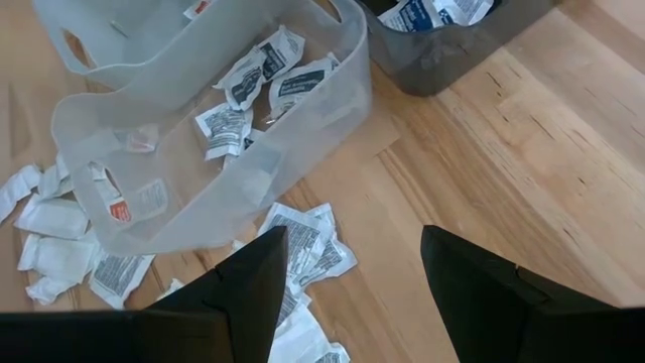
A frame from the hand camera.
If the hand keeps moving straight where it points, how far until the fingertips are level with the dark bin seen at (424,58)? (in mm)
106 mm
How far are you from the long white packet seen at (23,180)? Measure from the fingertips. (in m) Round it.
0.39 m
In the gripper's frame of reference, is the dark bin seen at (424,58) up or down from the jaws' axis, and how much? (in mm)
up 56 mm
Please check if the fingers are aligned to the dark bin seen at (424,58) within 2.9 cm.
nope
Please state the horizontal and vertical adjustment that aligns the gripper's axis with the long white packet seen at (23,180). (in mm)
left 322 mm, then down 59 mm
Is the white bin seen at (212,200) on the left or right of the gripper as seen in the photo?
left
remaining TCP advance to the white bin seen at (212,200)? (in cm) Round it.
7 cm
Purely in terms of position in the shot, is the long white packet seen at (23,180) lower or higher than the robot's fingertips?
higher
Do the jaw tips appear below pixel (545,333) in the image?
nope
